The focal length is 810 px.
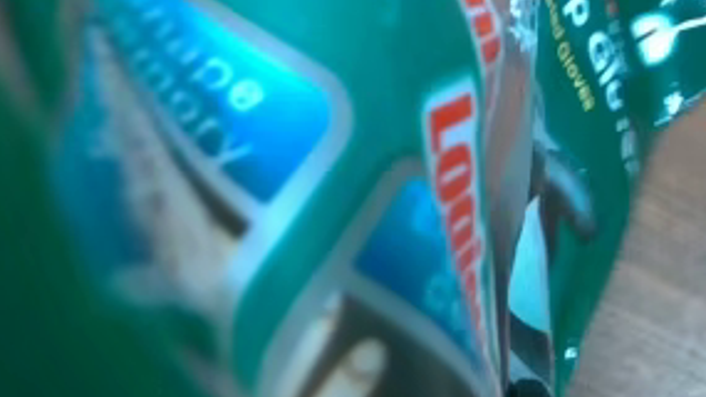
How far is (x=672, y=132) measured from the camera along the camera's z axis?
0.237m

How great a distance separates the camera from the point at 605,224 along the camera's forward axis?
0.229 m

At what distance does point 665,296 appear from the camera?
237 mm

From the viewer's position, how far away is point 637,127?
9.14 inches

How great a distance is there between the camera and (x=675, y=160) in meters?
0.237

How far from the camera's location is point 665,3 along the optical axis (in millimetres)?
232
